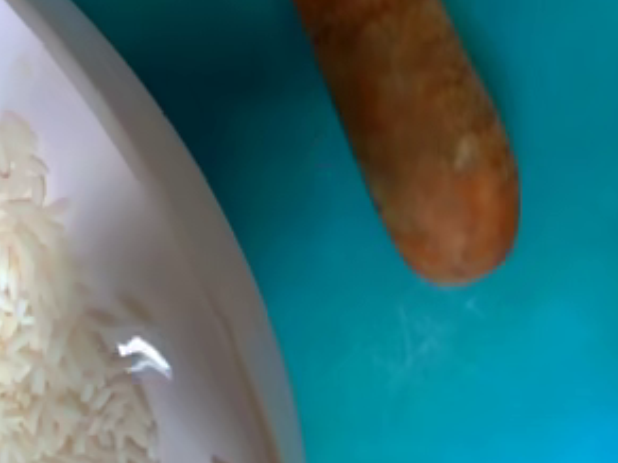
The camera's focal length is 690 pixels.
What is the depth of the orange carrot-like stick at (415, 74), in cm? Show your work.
True size ≈ 2.4 cm
Opposite edges: (336, 107), (464, 54)
Size in pixels = √((464 − 336)² + (107 − 54)²) = 139 px
Depth = focal length × true size ÷ size in pixels = 690 × 2.4 ÷ 139 = 11.9 cm
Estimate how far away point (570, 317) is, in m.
0.16
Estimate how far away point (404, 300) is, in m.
0.17
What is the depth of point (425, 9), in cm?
11.7
